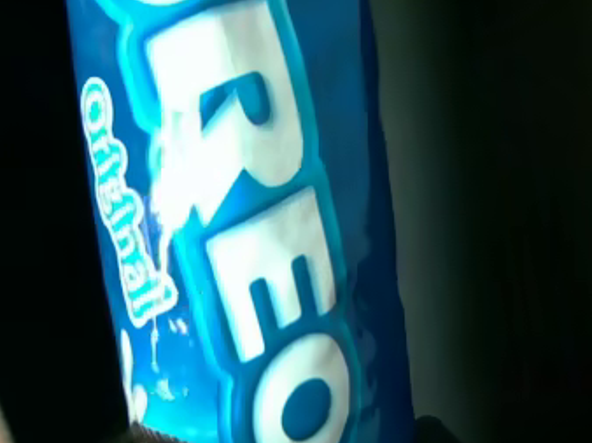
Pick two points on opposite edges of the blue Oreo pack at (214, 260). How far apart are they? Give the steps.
True span ≈ 3.8 cm
Edge pixels: (105, 272), (392, 241)
Span in the image = √((392 - 105)² + (272 - 241)²) = 289 px
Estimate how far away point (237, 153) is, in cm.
6.6
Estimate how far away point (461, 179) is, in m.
0.15
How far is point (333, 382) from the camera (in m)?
0.07
